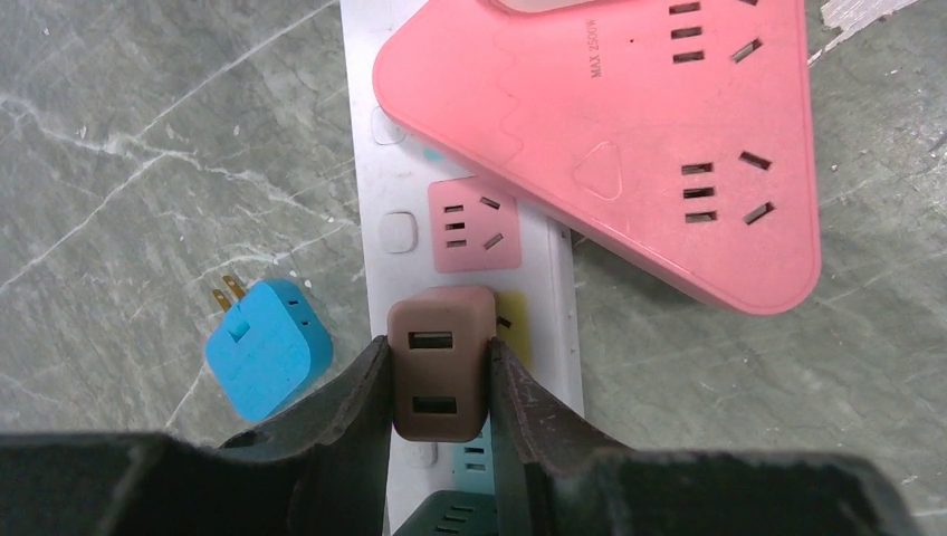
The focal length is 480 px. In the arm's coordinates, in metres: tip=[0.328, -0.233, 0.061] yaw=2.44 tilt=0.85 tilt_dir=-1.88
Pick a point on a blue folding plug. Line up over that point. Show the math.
Blue folding plug: pixel (267, 351)
Going straight down, the gripper lands at: (486, 311)
Error right in the picture ≈ -0.121 m
Error up in the picture ≈ -0.033 m
Picture right, in the arm's axes = (cos(yaw), sin(yaw)) = (cos(2.44), sin(2.44)) = (-0.764, 0.645)
Picture up, in the arm's axes = (-sin(yaw), cos(yaw)) = (-0.645, -0.764)
Move = error right × picture right + error up × picture up = -0.121 × (-0.764, 0.645) + (-0.033) × (-0.645, -0.764) = (0.114, -0.053) m
Goal = tip + move = (0.328, -0.233) + (0.114, -0.053) = (0.442, -0.286) m
Length of the move = √(0.114² + (-0.053)²) = 0.126 m
Already lined up (within 0.02 m)? 0.126 ≥ 0.02, so no
